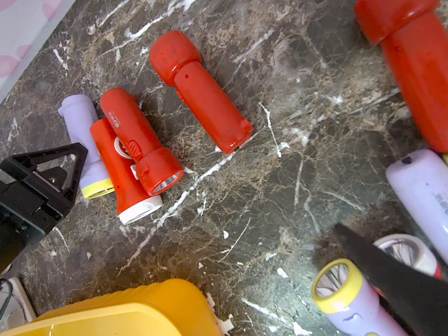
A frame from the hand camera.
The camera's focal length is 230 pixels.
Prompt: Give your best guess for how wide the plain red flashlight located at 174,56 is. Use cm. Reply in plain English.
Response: It measures about 3.6 cm.

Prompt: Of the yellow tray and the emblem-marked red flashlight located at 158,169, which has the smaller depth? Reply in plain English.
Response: the emblem-marked red flashlight

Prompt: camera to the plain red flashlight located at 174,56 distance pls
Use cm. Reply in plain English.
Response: Estimated at 22.8 cm.

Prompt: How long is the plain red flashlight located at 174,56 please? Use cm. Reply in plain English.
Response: Estimated 13.0 cm.

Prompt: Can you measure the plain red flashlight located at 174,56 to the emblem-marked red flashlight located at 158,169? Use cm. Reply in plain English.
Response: It comes to 10.7 cm.

